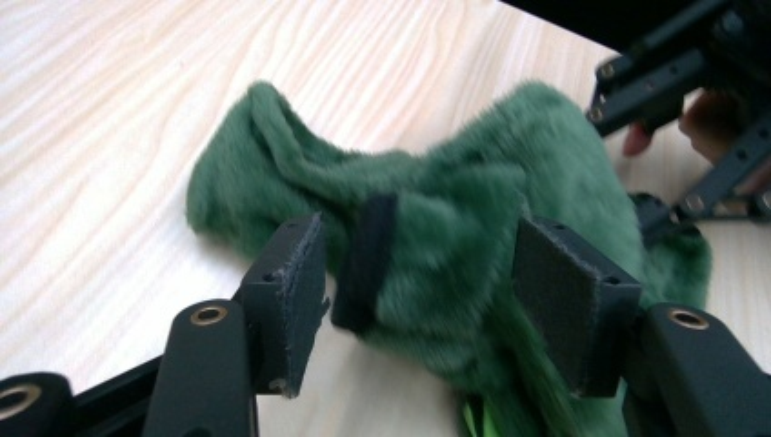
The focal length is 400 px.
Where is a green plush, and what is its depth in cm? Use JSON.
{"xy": [522, 166], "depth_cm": 13.2}
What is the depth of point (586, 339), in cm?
7.2
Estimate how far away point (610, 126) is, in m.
0.187
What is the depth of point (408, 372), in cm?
17.2
